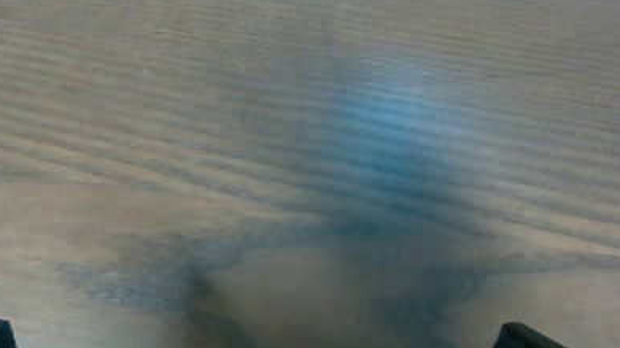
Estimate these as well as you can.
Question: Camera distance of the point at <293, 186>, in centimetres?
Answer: 21.0 centimeters

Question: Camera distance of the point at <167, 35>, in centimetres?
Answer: 23.5 centimeters

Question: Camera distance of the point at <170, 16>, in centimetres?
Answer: 23.9 centimeters

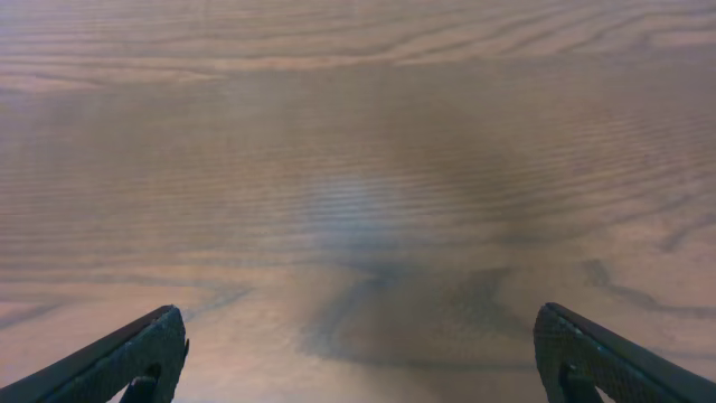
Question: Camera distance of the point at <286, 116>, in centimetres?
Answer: 28.1 centimeters

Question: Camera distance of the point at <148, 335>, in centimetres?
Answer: 8.2 centimeters

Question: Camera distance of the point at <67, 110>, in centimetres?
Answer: 28.9 centimeters

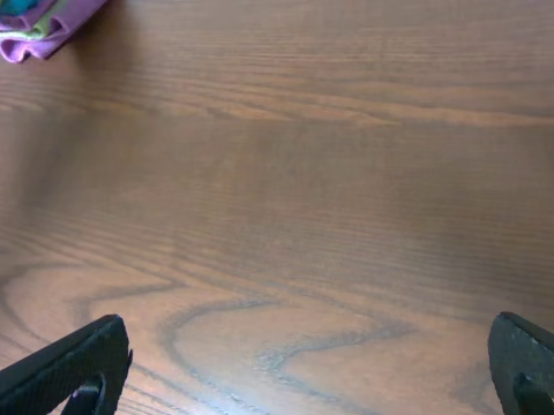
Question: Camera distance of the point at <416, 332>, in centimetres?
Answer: 26.3 centimeters

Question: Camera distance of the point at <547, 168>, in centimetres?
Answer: 28.1 centimeters

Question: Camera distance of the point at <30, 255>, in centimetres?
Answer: 40.4 centimeters

